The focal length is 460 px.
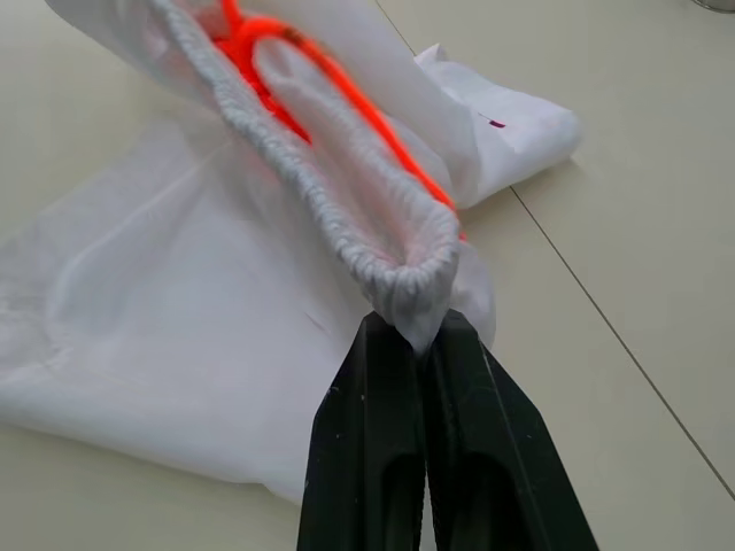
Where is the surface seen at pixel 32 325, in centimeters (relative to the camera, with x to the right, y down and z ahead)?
(-14.4, 2.2, 19.5)

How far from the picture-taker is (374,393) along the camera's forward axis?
0.064 m

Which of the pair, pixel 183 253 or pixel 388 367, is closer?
pixel 388 367

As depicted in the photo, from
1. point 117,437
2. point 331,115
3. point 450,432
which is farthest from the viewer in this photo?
point 117,437

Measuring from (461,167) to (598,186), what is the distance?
143 millimetres

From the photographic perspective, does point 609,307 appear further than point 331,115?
Yes

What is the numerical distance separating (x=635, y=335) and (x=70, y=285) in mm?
282

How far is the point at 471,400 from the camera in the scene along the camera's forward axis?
0.063m

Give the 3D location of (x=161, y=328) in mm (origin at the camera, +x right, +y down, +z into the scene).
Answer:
(-84, 23, 188)

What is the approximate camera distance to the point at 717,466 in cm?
20.7

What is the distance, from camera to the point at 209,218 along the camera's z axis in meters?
0.219

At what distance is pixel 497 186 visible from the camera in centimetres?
24.6

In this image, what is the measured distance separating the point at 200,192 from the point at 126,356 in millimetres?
87

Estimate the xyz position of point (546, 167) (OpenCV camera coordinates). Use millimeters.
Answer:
(114, -67, 280)

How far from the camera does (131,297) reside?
19.4 centimetres

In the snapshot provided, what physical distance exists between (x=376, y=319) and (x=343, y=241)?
14 mm

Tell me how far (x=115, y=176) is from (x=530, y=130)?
0.236m

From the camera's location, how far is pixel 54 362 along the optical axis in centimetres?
18.7

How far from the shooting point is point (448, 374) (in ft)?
0.216

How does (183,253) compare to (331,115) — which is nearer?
(331,115)

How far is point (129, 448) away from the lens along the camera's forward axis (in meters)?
0.168

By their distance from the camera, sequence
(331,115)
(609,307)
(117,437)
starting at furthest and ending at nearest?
1. (609,307)
2. (117,437)
3. (331,115)

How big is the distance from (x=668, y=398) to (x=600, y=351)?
0.124 ft
